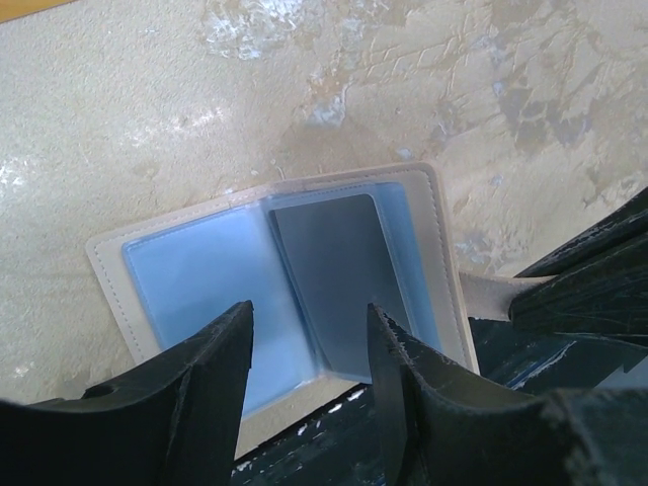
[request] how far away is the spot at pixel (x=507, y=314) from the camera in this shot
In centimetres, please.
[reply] about 13.1 centimetres
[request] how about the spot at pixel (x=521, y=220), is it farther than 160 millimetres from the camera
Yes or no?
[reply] yes
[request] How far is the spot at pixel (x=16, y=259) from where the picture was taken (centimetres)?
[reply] about 14.5 centimetres
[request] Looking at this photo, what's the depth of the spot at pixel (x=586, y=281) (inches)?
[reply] about 4.3 inches
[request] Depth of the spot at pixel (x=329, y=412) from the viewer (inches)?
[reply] about 8.3 inches
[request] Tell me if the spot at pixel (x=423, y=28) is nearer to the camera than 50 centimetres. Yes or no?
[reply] yes
